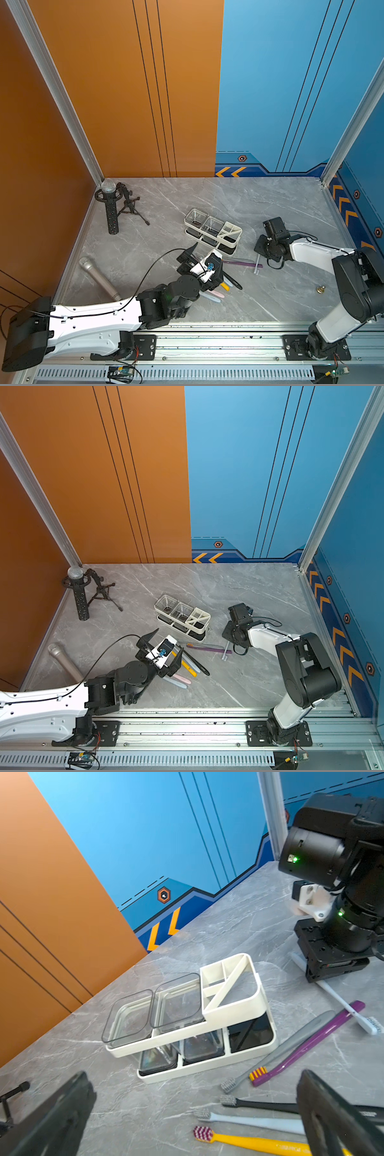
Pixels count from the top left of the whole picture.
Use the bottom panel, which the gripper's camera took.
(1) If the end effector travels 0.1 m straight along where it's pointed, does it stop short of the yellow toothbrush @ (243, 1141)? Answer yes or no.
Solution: no
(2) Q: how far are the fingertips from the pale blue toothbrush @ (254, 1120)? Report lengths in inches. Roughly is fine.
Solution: 8 in
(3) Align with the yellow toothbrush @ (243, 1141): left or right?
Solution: right
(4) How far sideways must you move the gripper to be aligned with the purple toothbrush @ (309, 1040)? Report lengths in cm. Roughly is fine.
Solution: right: 15 cm
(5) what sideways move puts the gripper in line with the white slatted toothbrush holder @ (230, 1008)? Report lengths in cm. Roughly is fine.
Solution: right: 4 cm
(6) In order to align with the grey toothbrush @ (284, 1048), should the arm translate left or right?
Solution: right
